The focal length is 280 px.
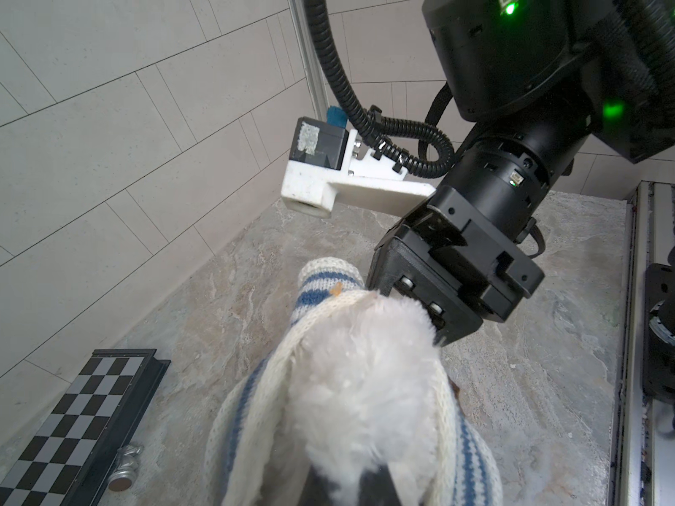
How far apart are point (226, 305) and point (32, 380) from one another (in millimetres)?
316

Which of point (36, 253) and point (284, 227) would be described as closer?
point (36, 253)

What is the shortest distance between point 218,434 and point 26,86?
56.9 cm

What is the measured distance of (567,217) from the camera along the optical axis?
50.4cm

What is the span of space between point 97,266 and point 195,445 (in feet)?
1.150

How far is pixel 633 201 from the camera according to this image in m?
0.513

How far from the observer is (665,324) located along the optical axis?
31.9 cm

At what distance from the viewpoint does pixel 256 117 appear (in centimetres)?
69.3

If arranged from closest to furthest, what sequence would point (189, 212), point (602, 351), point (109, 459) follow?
point (602, 351)
point (109, 459)
point (189, 212)

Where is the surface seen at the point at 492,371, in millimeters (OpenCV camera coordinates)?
(203, 145, 353)

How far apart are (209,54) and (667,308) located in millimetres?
812

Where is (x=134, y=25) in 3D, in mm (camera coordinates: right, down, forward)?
(-325, -343, 490)

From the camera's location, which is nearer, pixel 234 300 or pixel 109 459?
pixel 109 459

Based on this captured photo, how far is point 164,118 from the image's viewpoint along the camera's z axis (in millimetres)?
551

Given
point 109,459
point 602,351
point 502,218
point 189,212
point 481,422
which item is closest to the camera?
point 502,218

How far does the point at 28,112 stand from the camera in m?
0.422

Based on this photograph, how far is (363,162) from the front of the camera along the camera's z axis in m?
0.161

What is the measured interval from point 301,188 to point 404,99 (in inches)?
25.20

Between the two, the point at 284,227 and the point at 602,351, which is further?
the point at 284,227

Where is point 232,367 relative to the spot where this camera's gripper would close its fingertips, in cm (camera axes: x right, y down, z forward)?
(-16.7, 11.4, 35.4)

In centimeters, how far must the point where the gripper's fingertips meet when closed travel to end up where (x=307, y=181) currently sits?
12.2

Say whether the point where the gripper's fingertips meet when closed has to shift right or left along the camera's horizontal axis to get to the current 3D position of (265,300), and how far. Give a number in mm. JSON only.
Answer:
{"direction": "left", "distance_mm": 137}

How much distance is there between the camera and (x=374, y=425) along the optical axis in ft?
0.237

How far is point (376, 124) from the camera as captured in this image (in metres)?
0.149

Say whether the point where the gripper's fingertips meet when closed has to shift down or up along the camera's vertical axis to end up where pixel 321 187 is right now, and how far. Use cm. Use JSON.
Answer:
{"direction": "up", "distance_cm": 9.1}

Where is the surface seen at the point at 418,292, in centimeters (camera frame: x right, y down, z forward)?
(4.3, 2.1, 15.0)

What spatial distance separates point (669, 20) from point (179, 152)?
2.140 ft
